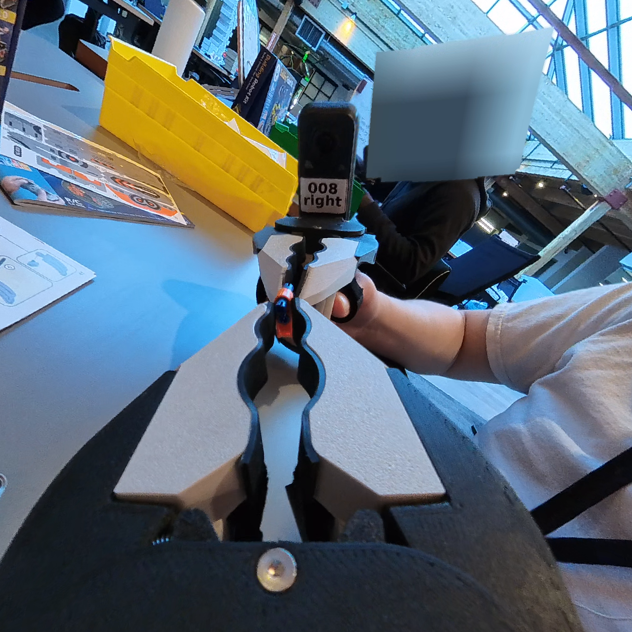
(1) Which has the larger distance to the camera, the sticker sheet at (90, 165) or the spot at (83, 478)?
Solution: The sticker sheet at (90, 165).
(2) Judging by depth only, is the grey bench at (155, 282) nearer to the viewer than the spot at (210, 590)? Return a boolean.
Solution: False
(3) If I drew a straight line from the sticker sheet at (90, 165) to the spot at (190, 69), how long would it be, in cm?
Solution: 466 cm.
